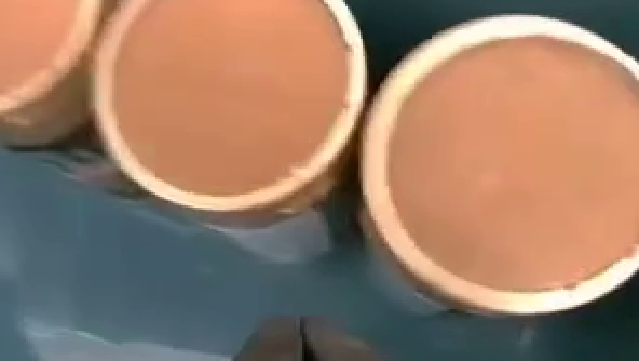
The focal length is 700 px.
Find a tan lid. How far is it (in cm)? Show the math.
Position in the image: (519, 141)
Endpoints: (521, 16), (521, 312)
Span in the image = 312 - 16 = 296 px
Physical span ≈ 6.0 cm
Depth = focal length * physical span / span in the image = 700 * 6.0 / 296 = 14.2 cm
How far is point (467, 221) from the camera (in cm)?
13.6
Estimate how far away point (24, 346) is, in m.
0.264
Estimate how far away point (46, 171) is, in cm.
27.3
